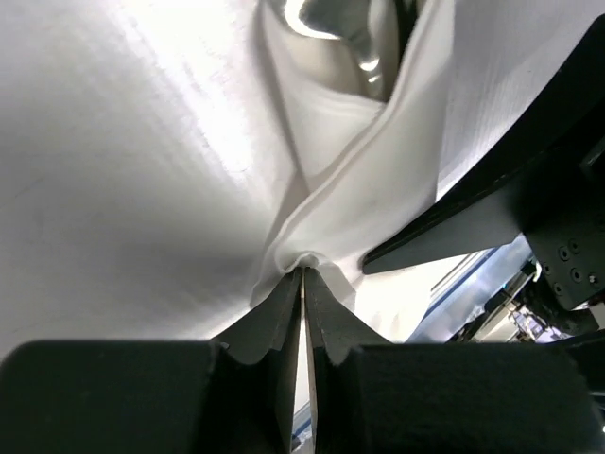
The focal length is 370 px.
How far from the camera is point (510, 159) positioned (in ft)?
0.41

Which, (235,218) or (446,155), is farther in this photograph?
(446,155)

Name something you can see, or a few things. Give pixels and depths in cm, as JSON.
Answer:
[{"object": "paper napkin", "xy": [369, 180], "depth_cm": 12.4}, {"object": "glossy dark utensil", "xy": [333, 21], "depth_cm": 7.8}]

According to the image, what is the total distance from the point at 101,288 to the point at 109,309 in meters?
0.01

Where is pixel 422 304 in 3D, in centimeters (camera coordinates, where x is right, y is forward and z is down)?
(8.4, 22.9, 4.0)

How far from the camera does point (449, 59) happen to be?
9.8cm

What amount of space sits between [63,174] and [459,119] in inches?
5.90

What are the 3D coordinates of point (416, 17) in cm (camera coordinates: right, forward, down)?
(3.1, 8.6, -5.3)

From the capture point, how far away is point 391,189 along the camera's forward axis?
0.439ft

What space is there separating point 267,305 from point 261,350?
30 millimetres

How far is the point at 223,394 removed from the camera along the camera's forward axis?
0.136 ft

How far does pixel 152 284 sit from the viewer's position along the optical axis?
107 mm

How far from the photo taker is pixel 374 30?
84mm

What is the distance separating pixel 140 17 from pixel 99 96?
15 millimetres

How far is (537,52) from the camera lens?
0.16 metres

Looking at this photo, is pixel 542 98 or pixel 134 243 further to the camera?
pixel 542 98

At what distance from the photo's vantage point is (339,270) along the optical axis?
0.559 feet

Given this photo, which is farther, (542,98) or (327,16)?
(542,98)
